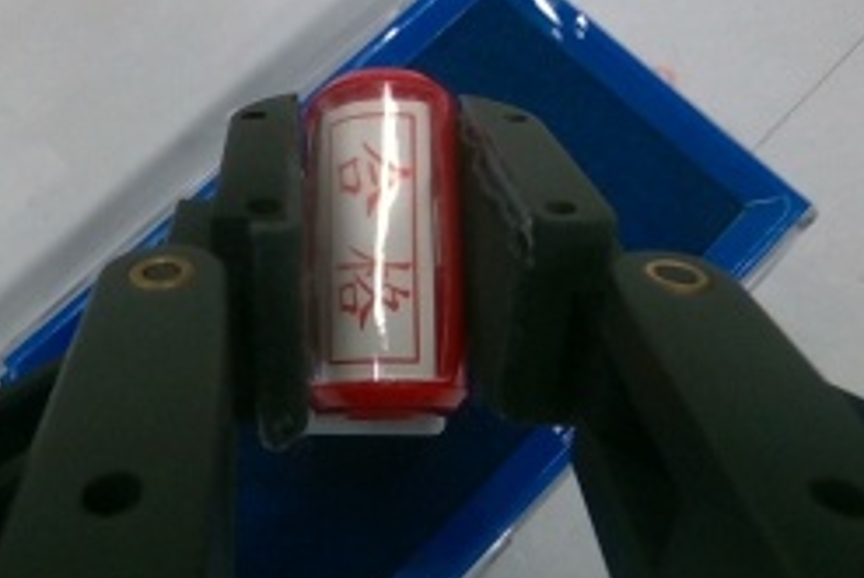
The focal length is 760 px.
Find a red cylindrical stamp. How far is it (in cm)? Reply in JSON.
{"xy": [379, 120], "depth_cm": 10.5}
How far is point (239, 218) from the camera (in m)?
0.08
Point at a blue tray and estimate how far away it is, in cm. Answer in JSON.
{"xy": [372, 516], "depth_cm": 13.0}
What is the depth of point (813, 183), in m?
0.16
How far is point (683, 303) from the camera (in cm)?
7.5
